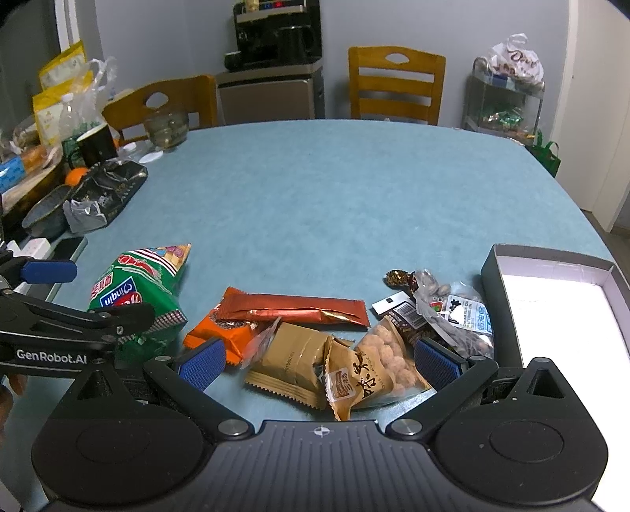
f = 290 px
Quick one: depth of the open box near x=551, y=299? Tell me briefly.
Roughly 24.0 cm from the viewpoint.
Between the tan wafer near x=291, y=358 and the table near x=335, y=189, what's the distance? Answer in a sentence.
I'd say 26.7 cm.
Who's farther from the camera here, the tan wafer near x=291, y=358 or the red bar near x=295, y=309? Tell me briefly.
The red bar.
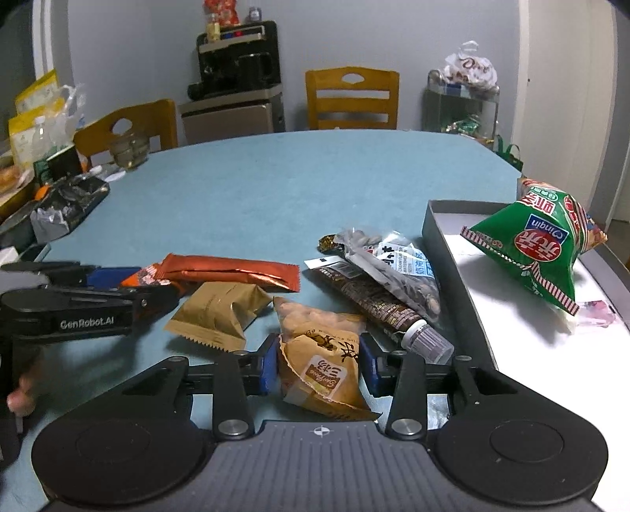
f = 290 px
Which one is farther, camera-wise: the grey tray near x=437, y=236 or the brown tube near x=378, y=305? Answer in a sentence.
My answer is the grey tray.
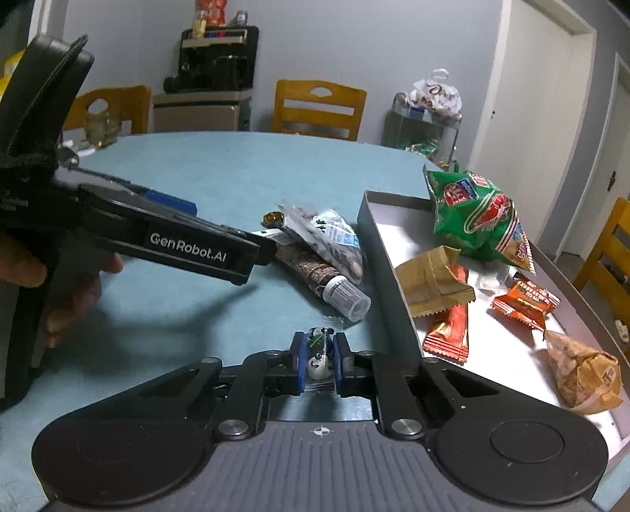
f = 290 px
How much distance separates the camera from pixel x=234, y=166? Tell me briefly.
Roughly 42.8 cm from the viewpoint.
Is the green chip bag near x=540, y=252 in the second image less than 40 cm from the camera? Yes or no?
Yes
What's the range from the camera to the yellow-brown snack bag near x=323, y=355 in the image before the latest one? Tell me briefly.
Approximately 12.2 cm.
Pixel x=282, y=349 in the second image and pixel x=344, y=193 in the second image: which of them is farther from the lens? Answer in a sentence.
Pixel x=344, y=193 in the second image is farther.
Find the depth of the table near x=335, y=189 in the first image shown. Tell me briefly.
39.2 cm, roughly.
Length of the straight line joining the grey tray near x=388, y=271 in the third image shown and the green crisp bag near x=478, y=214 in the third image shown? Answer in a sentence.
I get 12.0 cm.
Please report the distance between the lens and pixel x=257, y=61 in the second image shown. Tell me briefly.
Looks like 107.7 cm.
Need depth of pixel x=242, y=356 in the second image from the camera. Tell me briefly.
10.1 cm, roughly.
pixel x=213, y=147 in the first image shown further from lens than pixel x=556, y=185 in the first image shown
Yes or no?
Yes
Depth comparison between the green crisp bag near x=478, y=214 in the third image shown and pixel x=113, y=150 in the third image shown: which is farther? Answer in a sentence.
Pixel x=113, y=150 in the third image shown, it's more distant.
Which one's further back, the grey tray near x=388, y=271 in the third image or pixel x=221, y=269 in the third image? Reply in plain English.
The grey tray near x=388, y=271 in the third image, by depth.
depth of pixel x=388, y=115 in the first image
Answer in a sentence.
I'd say 122.3 cm.
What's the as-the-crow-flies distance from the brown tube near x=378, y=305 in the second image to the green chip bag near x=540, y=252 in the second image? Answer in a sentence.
That's roughly 13.6 cm.
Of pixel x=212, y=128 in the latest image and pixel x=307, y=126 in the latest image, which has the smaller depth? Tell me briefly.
Closer: pixel x=212, y=128 in the latest image
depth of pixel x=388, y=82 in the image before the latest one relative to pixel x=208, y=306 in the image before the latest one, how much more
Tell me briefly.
Roughly 94.8 cm farther from the camera.
